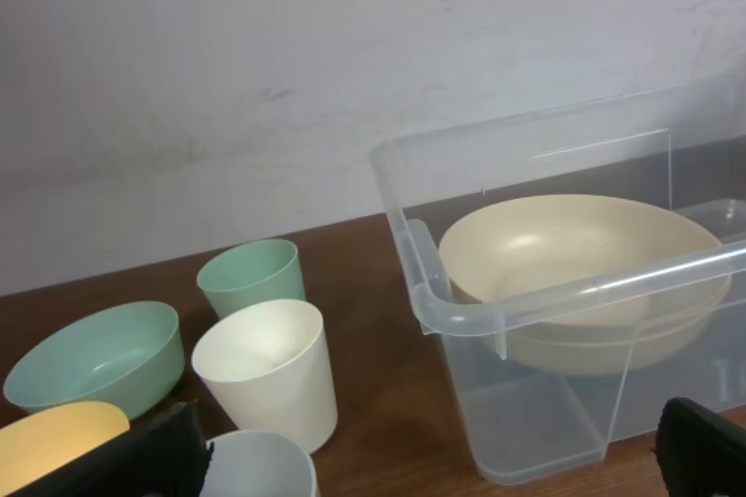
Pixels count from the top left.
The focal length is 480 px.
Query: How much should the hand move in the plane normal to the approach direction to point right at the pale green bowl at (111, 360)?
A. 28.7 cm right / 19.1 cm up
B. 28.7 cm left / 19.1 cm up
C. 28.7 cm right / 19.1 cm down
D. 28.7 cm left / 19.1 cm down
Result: D. 28.7 cm left / 19.1 cm down
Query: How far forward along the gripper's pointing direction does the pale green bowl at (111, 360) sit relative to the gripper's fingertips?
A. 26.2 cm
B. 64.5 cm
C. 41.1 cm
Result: A. 26.2 cm
